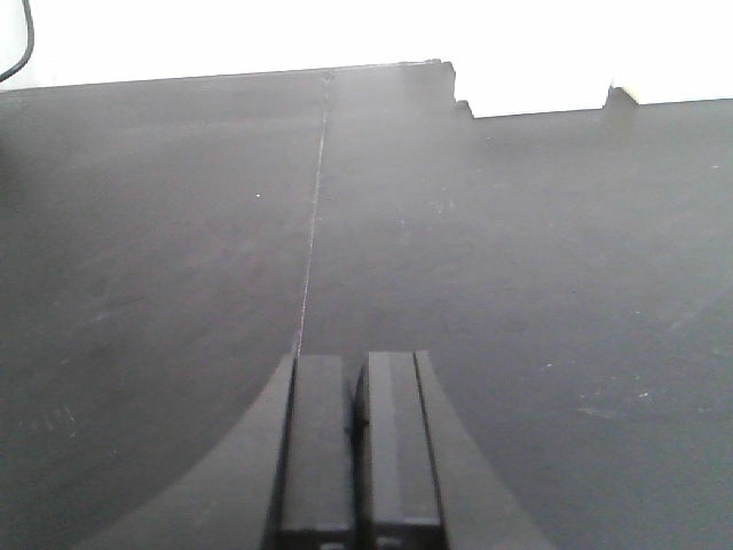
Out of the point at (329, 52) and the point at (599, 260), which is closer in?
the point at (599, 260)
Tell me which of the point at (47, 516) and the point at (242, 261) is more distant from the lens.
the point at (242, 261)
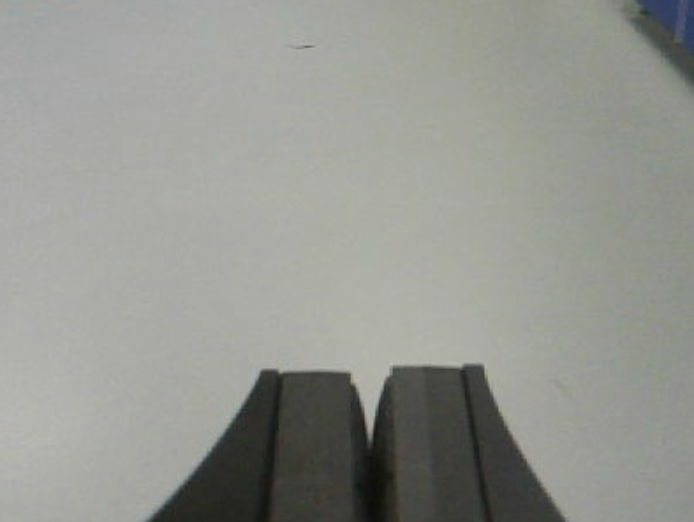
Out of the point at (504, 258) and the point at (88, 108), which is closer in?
the point at (504, 258)
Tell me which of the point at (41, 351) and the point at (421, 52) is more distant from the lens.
the point at (421, 52)
